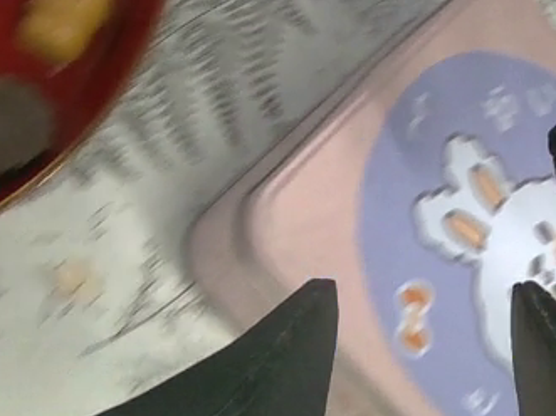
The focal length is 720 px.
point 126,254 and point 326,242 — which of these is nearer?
point 326,242

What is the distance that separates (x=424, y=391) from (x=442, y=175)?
0.257 ft

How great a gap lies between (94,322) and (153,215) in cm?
4.1

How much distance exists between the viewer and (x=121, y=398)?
25.3 cm

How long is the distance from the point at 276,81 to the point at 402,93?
6.5cm

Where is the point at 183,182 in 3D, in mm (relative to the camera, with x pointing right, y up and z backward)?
(-33, 10, -277)

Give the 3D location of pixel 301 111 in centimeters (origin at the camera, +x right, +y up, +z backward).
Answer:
(1.1, 4.0, -30.5)

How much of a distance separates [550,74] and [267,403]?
25.5 centimetres

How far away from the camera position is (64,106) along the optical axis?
0.251m

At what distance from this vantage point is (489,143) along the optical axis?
275 millimetres

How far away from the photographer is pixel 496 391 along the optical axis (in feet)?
0.832

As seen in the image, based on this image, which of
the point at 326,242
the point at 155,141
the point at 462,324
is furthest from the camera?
the point at 155,141

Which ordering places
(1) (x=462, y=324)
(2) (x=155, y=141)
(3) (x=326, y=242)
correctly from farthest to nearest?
(2) (x=155, y=141) > (1) (x=462, y=324) > (3) (x=326, y=242)

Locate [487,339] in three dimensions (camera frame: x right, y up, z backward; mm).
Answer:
(77, -49, -257)

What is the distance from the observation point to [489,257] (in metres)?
0.265

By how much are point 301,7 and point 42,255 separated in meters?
0.147

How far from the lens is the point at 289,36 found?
1.018 ft

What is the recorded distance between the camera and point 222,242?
0.246 metres

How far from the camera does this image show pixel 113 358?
25.4 cm

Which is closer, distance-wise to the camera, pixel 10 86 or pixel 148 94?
pixel 10 86

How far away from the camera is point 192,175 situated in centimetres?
27.9

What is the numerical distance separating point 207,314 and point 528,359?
16.9 cm

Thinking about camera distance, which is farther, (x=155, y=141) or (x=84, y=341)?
(x=155, y=141)
